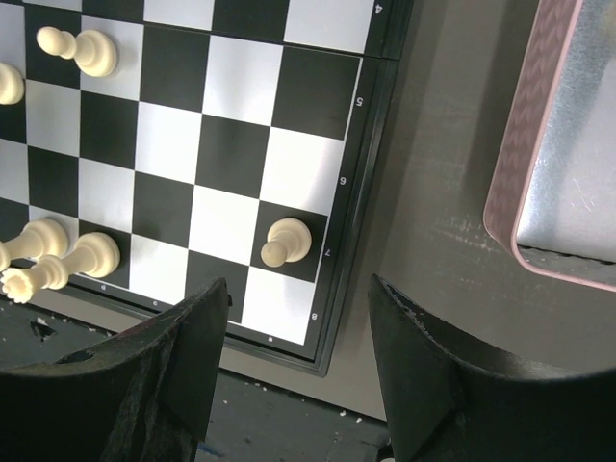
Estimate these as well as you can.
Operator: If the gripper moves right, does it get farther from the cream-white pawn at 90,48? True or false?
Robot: True
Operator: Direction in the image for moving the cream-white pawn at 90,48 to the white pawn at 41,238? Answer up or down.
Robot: down
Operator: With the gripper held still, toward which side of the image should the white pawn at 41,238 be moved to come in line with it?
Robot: right
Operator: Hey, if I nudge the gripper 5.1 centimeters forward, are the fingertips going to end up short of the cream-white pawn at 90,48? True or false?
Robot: True
